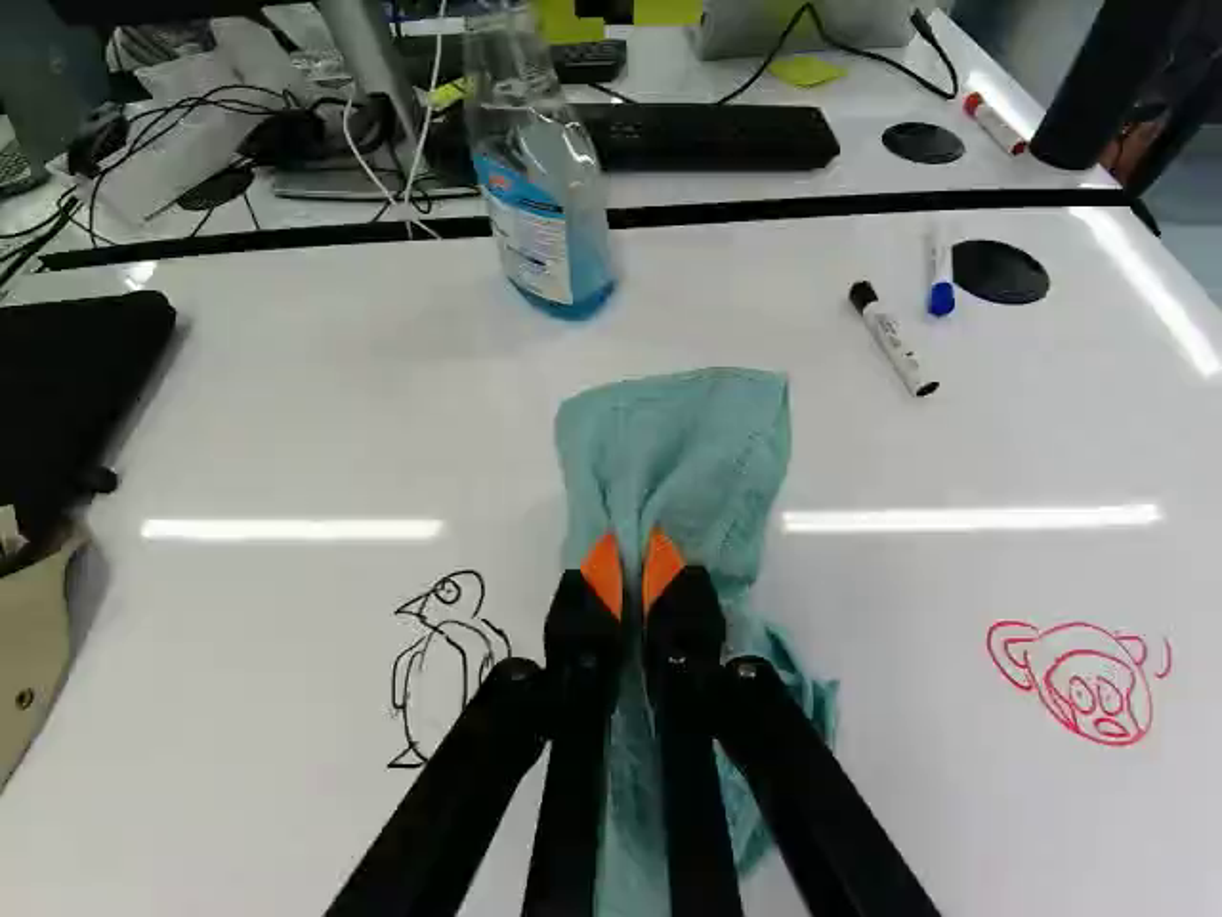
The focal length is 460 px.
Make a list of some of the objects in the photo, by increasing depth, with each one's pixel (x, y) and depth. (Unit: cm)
1. clear bottle: [537, 169], 30.4 cm
2. black marker: [883, 327], 36.4 cm
3. blue marker: [940, 253], 40.6 cm
4. black keyboard: [625, 136], 49.0 cm
5. red marker: [976, 107], 52.6 cm
6. yellow sticky note: [808, 71], 60.4 cm
7. black keyboard: [600, 60], 61.6 cm

